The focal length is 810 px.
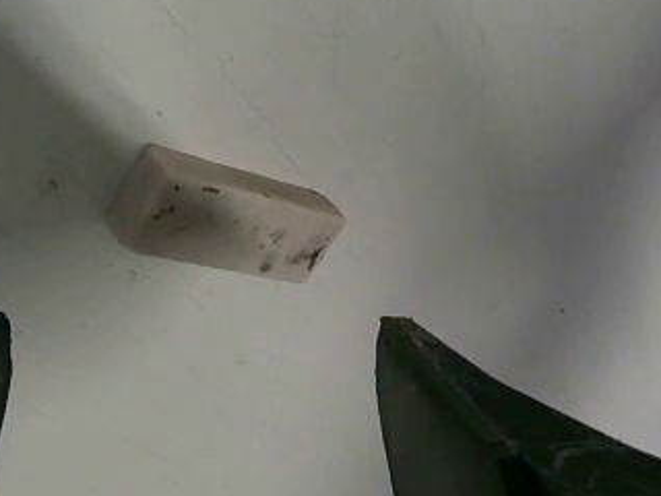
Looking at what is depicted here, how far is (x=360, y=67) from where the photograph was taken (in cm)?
18.1

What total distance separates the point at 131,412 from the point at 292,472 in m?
0.088

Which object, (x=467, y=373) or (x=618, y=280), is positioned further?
(x=618, y=280)

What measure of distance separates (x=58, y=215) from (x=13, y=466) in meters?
0.081

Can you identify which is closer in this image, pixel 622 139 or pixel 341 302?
pixel 341 302

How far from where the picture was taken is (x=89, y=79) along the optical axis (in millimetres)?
145

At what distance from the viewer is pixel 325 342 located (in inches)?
9.56

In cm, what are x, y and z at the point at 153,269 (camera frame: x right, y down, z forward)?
(-4.1, 0.5, 18.5)

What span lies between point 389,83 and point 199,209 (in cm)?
5.5

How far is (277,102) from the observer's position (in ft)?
0.571

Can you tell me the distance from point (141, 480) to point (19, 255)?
0.103m

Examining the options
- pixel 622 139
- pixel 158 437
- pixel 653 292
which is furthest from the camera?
pixel 653 292

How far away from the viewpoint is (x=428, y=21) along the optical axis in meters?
0.183

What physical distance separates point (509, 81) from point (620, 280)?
0.139m

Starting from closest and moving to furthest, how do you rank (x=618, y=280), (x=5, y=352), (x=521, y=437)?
(x=521, y=437) < (x=5, y=352) < (x=618, y=280)

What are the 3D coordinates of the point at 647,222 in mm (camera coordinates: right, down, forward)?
(111, -9, 305)

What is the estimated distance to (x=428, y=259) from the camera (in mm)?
244

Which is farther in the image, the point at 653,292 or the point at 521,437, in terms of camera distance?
the point at 653,292

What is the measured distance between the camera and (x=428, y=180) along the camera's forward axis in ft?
0.723

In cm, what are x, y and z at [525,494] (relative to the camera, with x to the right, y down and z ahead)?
(1.8, 2.3, 7.9)

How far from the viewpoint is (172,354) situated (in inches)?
8.21

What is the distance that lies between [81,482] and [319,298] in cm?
8.5

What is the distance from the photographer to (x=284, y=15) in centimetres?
16.1
